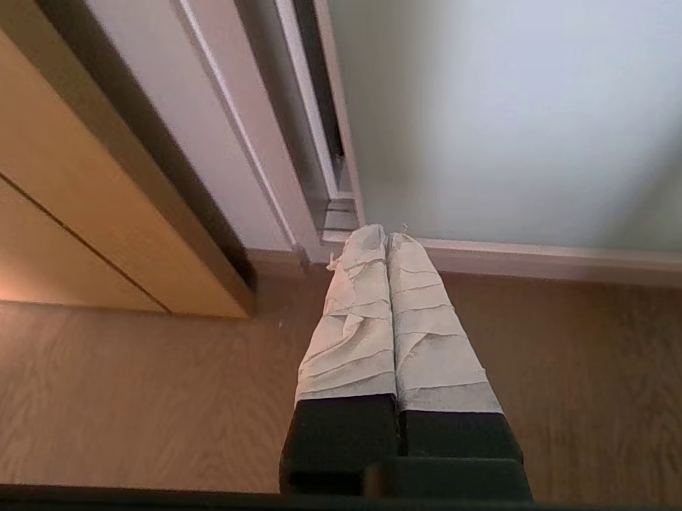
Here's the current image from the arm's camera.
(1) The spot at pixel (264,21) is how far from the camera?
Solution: 52.6 centimeters
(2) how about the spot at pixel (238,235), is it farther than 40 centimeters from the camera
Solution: Yes
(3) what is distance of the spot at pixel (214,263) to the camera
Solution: 66.6 centimeters
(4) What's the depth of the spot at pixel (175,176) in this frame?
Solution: 62.1 centimeters
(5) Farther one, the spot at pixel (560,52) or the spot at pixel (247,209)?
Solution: The spot at pixel (247,209)
